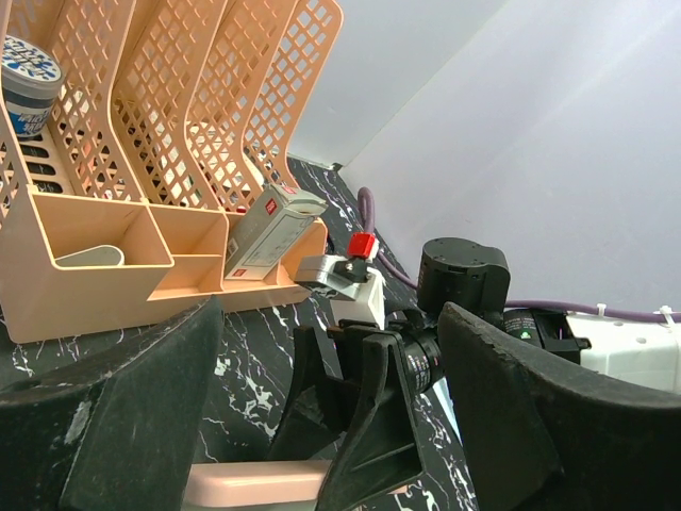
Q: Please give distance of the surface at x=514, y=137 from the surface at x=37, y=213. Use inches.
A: about 30.6 in
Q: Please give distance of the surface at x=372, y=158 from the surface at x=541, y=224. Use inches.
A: about 15.7 in
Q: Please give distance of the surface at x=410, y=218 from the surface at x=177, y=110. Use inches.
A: about 23.0 in
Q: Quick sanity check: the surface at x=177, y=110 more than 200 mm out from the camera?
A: yes
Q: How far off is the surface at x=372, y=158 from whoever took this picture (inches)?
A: about 38.4 in
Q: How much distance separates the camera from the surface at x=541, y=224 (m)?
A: about 0.760 m
